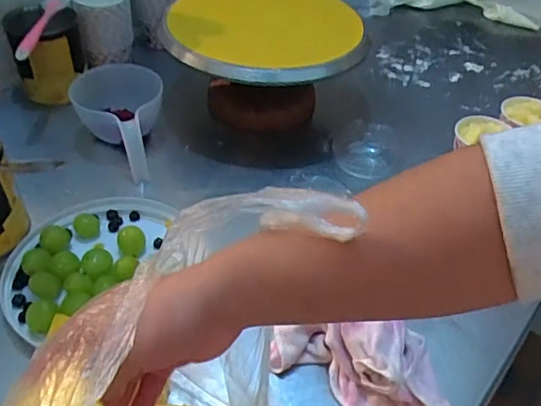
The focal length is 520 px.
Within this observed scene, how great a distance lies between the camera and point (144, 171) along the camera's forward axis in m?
0.66

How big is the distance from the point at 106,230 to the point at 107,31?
1.126ft

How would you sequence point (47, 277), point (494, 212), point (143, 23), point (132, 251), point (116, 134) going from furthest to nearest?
point (143, 23)
point (116, 134)
point (132, 251)
point (47, 277)
point (494, 212)

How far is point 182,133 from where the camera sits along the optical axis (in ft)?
2.44

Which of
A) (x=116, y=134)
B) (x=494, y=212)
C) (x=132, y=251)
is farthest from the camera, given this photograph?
(x=116, y=134)

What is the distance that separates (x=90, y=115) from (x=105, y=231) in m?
0.16

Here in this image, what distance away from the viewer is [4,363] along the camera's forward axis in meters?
0.48

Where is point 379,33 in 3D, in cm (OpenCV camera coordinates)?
(21.1, -32.8, 100.7)

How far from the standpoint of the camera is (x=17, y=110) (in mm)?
763

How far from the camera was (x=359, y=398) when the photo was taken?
0.46 metres

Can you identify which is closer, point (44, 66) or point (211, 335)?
point (211, 335)

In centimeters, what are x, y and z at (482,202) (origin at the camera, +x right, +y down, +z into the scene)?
(9.8, 0.0, 23.9)

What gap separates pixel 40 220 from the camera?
0.62 meters

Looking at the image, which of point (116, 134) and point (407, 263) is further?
point (116, 134)

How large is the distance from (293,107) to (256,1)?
0.17 metres

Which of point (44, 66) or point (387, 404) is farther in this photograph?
point (44, 66)

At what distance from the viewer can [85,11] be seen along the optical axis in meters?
0.74

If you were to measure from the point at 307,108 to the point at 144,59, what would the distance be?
0.28 metres

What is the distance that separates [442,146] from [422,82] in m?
0.18

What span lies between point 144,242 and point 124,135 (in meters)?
0.15

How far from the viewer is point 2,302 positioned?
514 millimetres

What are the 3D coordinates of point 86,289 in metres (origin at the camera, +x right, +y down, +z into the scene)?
(-0.181, 0.085, 0.511)

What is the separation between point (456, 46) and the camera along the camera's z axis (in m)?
1.01
